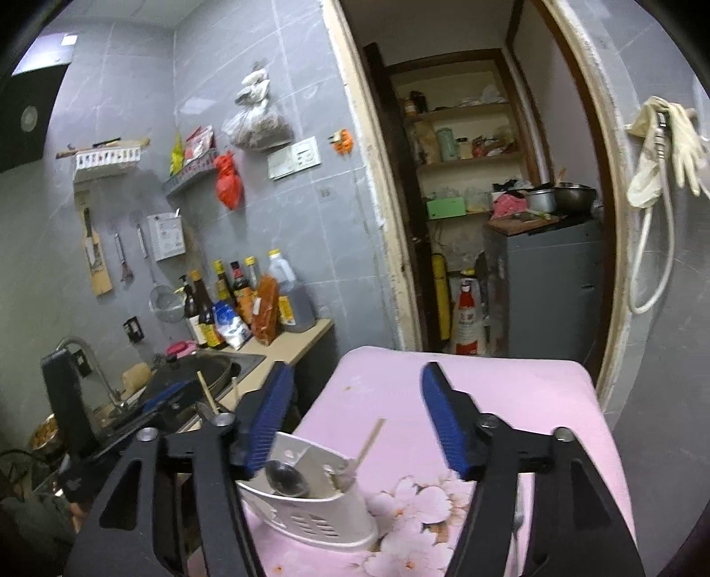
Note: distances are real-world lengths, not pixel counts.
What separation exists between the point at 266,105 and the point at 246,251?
0.494 m

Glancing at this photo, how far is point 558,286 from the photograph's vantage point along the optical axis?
2.866 ft

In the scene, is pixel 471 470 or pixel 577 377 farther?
pixel 577 377

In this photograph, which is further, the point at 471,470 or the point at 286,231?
the point at 286,231

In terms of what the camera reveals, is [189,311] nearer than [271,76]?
No

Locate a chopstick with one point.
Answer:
(371, 437)

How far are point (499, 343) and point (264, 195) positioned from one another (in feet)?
4.286

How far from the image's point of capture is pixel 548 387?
1.108 ft

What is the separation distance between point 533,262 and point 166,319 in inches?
54.06

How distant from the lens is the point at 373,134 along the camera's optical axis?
632 mm

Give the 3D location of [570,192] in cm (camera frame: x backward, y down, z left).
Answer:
(-78.4, -42.3, -89.2)

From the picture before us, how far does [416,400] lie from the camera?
41.2 centimetres

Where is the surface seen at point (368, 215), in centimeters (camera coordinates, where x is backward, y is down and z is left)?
(-70.9, -21.7, -4.4)

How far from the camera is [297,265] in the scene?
33.09 inches

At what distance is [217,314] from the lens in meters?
0.780

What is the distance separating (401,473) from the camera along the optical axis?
0.950 feet

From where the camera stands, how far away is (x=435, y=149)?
1.652 m

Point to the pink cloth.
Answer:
[511, 400]

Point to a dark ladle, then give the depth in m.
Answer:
(283, 477), 0.180 m

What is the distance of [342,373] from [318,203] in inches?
18.58
